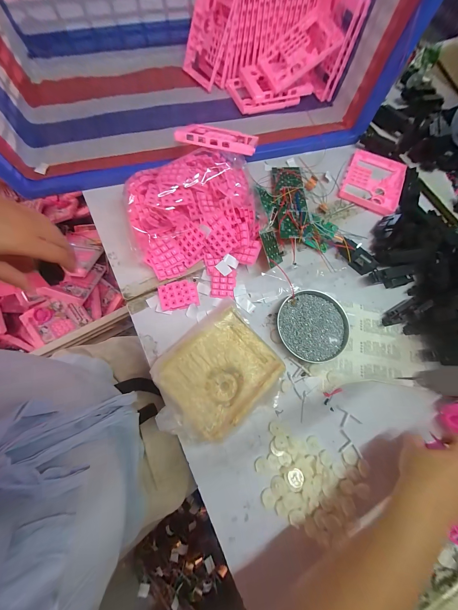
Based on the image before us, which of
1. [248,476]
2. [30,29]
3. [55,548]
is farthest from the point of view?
[30,29]

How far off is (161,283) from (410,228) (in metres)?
0.542

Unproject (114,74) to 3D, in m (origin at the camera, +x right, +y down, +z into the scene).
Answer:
(-0.318, -0.643, 0.578)

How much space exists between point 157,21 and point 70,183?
494 millimetres

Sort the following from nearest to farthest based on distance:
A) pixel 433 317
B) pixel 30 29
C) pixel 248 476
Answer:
1. pixel 248 476
2. pixel 433 317
3. pixel 30 29

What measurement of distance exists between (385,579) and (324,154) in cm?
75.2

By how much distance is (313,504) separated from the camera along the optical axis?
321 millimetres

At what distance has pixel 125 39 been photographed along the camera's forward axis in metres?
0.538

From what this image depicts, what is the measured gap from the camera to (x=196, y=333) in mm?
367

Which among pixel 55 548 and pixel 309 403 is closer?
pixel 55 548

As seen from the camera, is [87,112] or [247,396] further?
[87,112]

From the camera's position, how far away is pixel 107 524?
0.220 metres

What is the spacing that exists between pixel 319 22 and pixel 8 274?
33.53 inches

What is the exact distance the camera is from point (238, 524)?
315 mm

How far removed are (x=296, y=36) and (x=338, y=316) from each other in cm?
70.1

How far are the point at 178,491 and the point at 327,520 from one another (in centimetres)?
25.8

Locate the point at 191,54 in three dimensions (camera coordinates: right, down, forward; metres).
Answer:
(-0.099, -0.669, 0.555)

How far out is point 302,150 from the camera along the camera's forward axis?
0.542 metres

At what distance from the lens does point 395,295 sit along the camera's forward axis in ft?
1.456

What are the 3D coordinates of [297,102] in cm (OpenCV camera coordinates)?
(18.3, -54.3, 55.5)

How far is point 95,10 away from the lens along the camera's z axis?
1.611 feet

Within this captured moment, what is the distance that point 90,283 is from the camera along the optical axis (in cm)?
68.2
